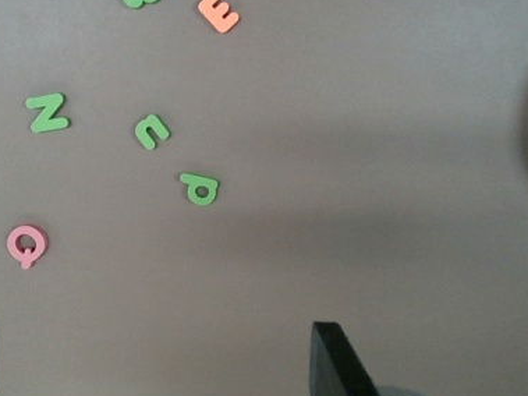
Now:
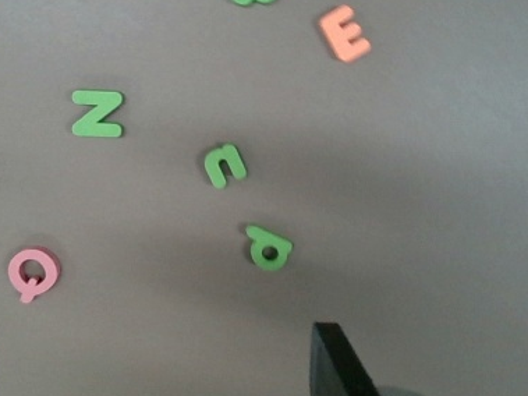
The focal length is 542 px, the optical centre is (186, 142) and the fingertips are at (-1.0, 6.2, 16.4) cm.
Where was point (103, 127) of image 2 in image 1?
[54, 122]
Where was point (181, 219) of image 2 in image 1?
[129, 180]
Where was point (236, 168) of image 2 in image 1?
[160, 131]
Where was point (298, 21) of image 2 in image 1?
[181, 10]
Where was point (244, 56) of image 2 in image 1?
[147, 45]
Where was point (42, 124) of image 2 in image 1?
[9, 130]
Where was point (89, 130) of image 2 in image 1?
[44, 126]
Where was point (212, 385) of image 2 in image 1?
[185, 307]
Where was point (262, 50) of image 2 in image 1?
[159, 38]
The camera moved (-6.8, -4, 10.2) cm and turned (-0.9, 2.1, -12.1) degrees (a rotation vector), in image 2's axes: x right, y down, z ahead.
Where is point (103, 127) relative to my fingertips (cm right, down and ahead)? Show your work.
Same point in image 1: (54, 122)
Lens distortion: small
Without the rotation = (54, 122) rotated by (0.9, -2.1, 12.1) degrees = (41, 84)
Parallax in x = 41 - 103 = -62 px
Pixels from centre = 41 - 186 = -145 px
Depth = (focal length · move right - pixels from centre · move ahead) / parallax = (542 · (-6.8) - (-145) · 10.2) / (-62) = (-3685.6 - (-1479)) / (-62) = -2206.6 / (-62) = 35.6 cm
Right of the camera = (x - centre x) · depth / focal length = (103 - 186) · 35.6 / 542 = -5.5 cm
Down from the camera = (y - centre y) · depth / focal length = (127 - 142) · 35.6 / 542 = -1.0 cm
Offset = (right, down, depth) - fingertips = (-5.5, -1.0, 35.6) - (-1.0, 6.2, 16.4) = (-4.5, -7.2, 19.2) cm
Would closing now pinch that exact spot? no
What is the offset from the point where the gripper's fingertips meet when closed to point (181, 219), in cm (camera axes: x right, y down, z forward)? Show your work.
Same point in image 1: (129, 180)
Lens distortion: small
Without the rotation = (129, 180) rotated by (0.9, -2.1, 12.1) degrees = (103, 157)
Parallax in x = 103 - 181 = -78 px
Pixels from centre = 103 - 186 = -83 px
Depth = (focal length · move right - pixels from centre · move ahead) / parallax = (542 · (-6.8) - (-83) · 10.2) / (-78) = (-3685.6 - (-846.6)) / (-78) = -2839 / (-78) = 36.4 cm
Right of the camera = (x - centre x) · depth / focal length = (181 - 186) · 36.4 / 542 = -0.3 cm
Down from the camera = (y - centre y) · depth / focal length = (219 - 142) · 36.4 / 542 = 5.2 cm
Offset = (right, down, depth) - fingertips = (-0.3, 5.2, 36.4) - (-1.0, 6.2, 16.4) = (0.7, -1.0, 20.0) cm
Would closing now pinch that exact spot? no
